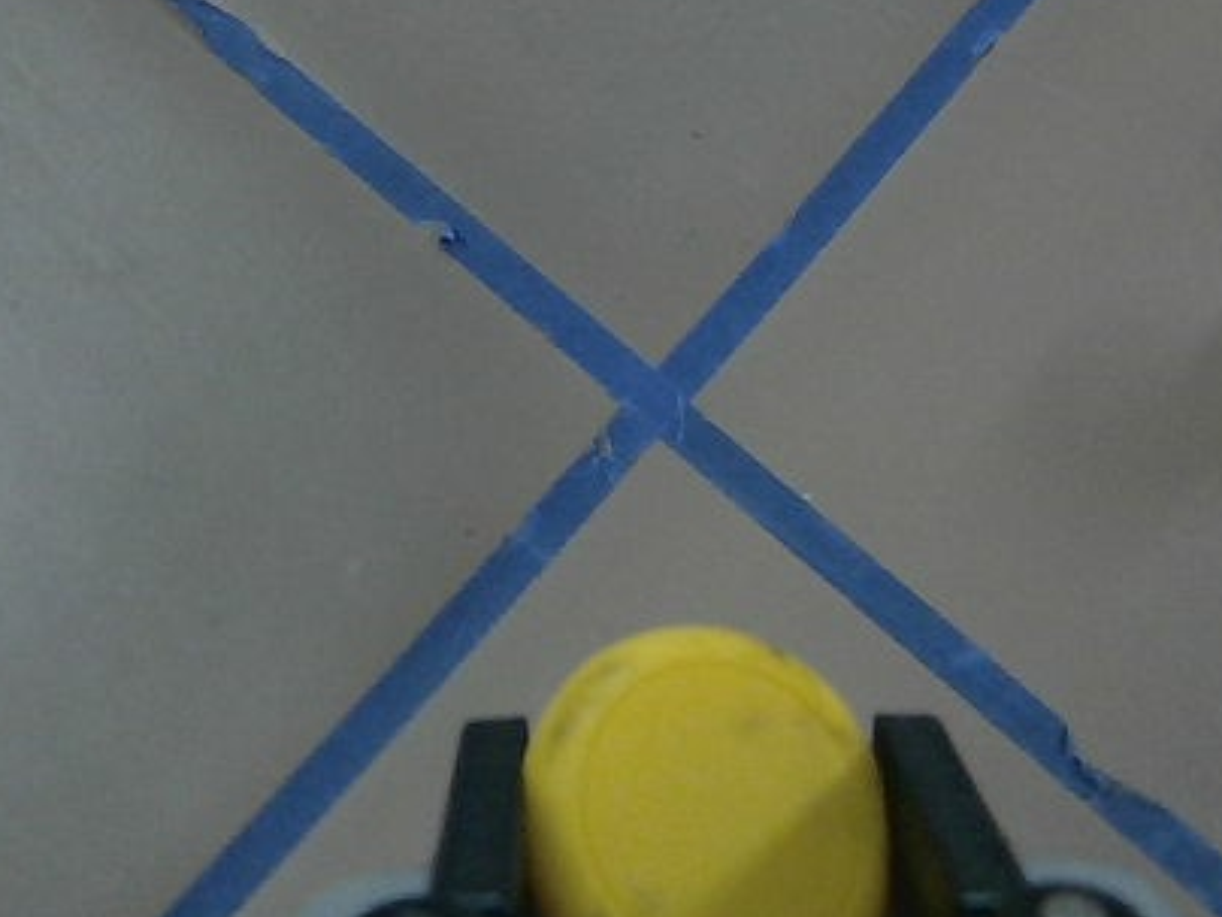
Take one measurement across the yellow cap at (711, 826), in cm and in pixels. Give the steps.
Actual size ≈ 3.3 cm
Opposite edges: (530, 826), (884, 826)
Apparent size = 884 − 530 = 354 px
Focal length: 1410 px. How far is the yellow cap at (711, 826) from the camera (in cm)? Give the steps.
Distance from the camera = focal length × actual size / apparent size = 1410 × 3.3 / 354 = 13.1 cm
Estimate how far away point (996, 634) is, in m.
0.284
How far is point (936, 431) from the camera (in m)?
0.295
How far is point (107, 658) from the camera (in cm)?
27.6
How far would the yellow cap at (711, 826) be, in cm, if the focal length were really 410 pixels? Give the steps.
Distance from the camera = focal length × actual size / apparent size = 410 × 3.3 / 354 = 3.8 cm
